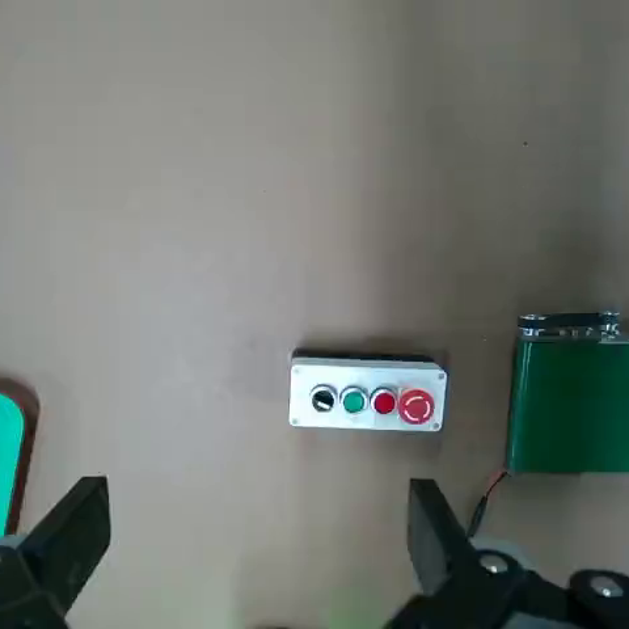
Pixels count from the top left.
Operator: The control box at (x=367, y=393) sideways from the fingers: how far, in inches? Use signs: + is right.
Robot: 3.4
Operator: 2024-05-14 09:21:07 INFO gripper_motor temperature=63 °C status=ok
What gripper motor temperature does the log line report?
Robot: The log line reports a gripper motor temperature of 63 °C.
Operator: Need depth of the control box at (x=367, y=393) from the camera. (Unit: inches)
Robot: 21.9
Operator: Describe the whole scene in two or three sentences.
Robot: A plain beige-grey surface fills most of the view, with a silver panel of buttons near the middle. A dark green object with wires sits at the right edge, and part of a bright turquoise item with a brown rim shows at the left. Black gripper parts reach in from the bottom corners.
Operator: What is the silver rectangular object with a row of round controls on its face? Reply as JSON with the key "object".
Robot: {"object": "control box"}
